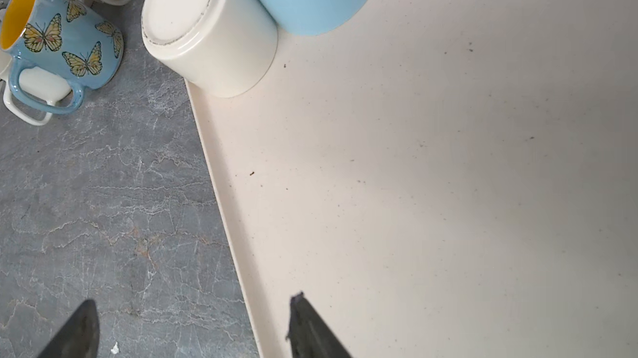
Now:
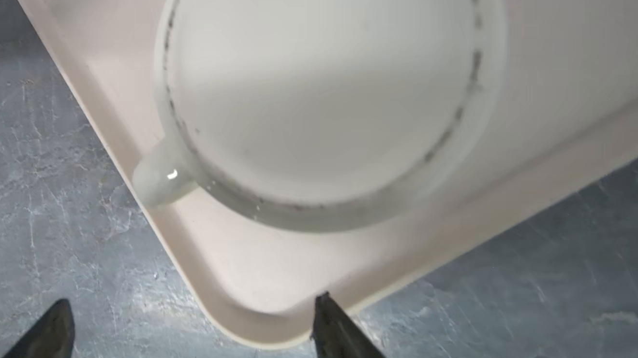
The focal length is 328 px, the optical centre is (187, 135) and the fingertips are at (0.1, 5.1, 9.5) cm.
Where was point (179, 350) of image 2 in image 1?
out of view
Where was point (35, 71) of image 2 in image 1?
[209, 233]
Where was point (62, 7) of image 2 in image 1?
[243, 195]
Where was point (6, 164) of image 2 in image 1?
[168, 295]
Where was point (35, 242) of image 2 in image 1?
out of view
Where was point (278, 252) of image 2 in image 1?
out of view
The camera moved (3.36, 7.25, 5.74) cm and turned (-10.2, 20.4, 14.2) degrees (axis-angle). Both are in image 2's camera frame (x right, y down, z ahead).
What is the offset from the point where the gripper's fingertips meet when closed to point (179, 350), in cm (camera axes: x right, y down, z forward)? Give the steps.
Match in image 1: out of view, so can't triangulate
Depth by eye ≈ 17.5 cm
Right of the camera ≈ -0.4 cm
Down from the camera ≈ 10.8 cm
Offset = (right, down, depth) - fingertips = (-0.4, 10.8, 17.5) - (0.1, 5.1, 9.5) = (-0.5, 5.7, 8.0) cm
Is that point where the fingertips would close? no
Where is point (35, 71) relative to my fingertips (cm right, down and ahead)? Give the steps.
Match in image 1: (209, 233)
Lens distortion: small, but non-square pixels can throw off triangulation
Depth by eye ≈ 21.4 cm
Right of the camera ≈ -10.0 cm
Down from the camera ≈ -3.9 cm
Offset = (right, down, depth) - fingertips = (-10.0, -3.9, 21.4) - (0.1, 5.1, 9.5) = (-10.1, -9.0, 11.9) cm
Is that point where the fingertips would close? no
